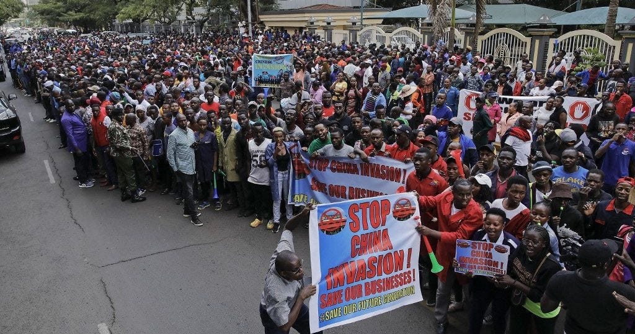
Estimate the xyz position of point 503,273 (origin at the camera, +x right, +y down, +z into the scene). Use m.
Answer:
(1.58, 0.90, 3.96)

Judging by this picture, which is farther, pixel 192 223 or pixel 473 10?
pixel 473 10

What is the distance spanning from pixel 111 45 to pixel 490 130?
3194cm

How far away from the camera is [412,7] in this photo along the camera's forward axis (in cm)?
2856

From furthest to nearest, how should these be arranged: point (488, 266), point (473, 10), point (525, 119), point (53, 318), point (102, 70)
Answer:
point (473, 10) → point (102, 70) → point (525, 119) → point (53, 318) → point (488, 266)

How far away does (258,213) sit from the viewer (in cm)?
765

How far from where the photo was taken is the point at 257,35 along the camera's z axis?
3697cm

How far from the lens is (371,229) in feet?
14.1

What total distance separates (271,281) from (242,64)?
51.3 ft

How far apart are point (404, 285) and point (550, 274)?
1282mm

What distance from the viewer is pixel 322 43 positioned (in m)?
25.5

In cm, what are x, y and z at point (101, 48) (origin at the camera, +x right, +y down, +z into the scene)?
(-1373, -750, 2961)

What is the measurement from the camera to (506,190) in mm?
4941

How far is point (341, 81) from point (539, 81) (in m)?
4.72

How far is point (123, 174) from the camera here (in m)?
8.73

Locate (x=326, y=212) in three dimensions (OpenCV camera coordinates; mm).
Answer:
(79, 393, 4070)

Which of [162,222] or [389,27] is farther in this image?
[389,27]

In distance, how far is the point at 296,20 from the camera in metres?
41.6

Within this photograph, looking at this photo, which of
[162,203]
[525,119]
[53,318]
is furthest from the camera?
[162,203]

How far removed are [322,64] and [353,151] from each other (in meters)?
9.81

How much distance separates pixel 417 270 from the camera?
14.8 ft

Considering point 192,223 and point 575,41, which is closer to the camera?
point 192,223

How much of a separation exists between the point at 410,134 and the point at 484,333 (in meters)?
2.84
